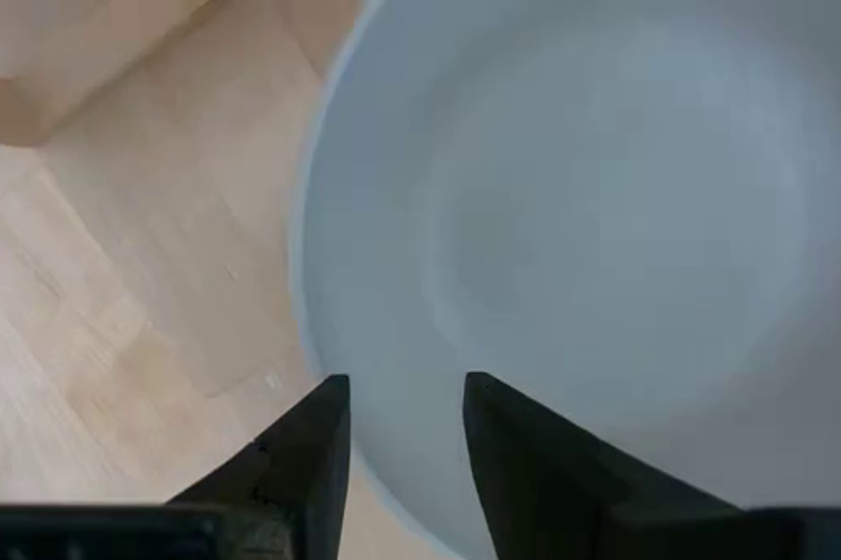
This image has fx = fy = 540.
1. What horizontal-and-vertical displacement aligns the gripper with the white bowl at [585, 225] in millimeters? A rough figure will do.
62 to the right, 20 up
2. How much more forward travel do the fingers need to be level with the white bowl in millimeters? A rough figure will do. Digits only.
70
